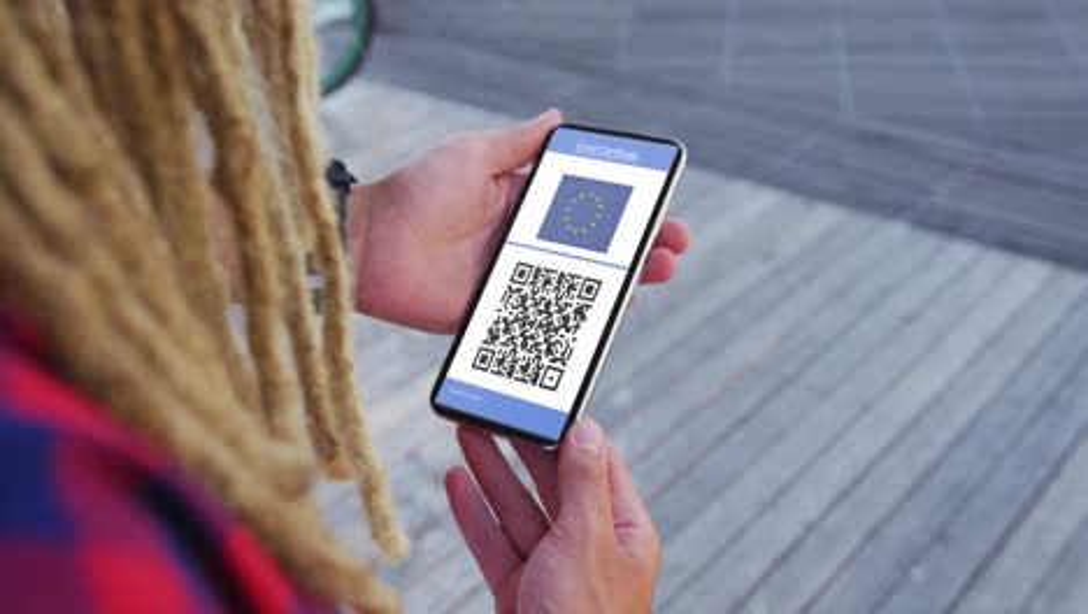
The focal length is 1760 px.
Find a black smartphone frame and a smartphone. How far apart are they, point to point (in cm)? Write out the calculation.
Black smartphone frame: pixel (614, 308), depth ≈ 73.8 cm
Smartphone: pixel (559, 282), depth ≈ 75.3 cm
Offset in the image plane ≈ 2.6 cm
Depth offset = 75.3 - 73.8 = 1.5 cm
Distance = √(offset in the image plane² + depth offset²) = √(2.6² + 1.5²) = 3.0 cm
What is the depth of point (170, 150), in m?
0.47
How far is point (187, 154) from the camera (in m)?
0.47
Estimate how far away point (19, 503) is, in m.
0.39
